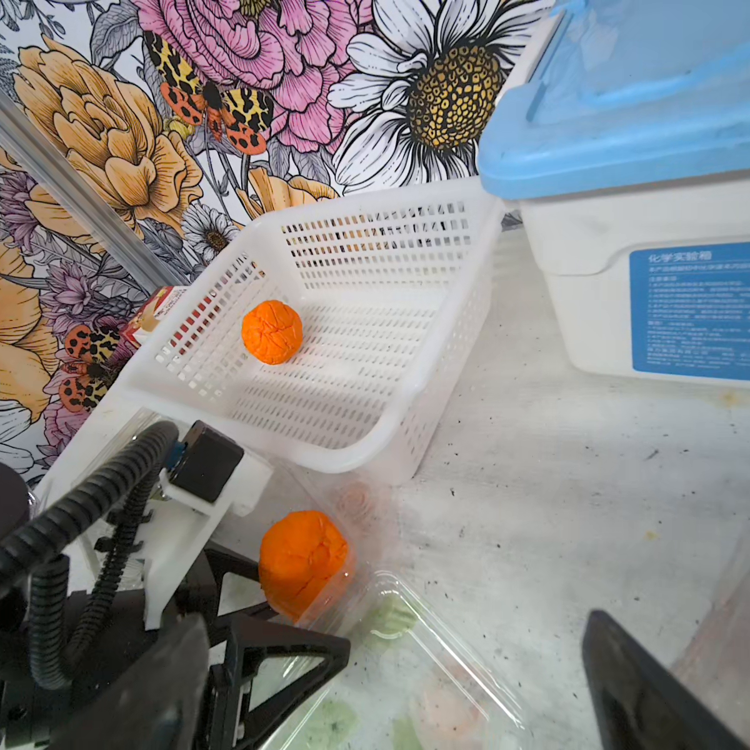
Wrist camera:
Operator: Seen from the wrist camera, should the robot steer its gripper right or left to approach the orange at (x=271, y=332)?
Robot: left
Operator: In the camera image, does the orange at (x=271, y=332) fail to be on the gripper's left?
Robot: no
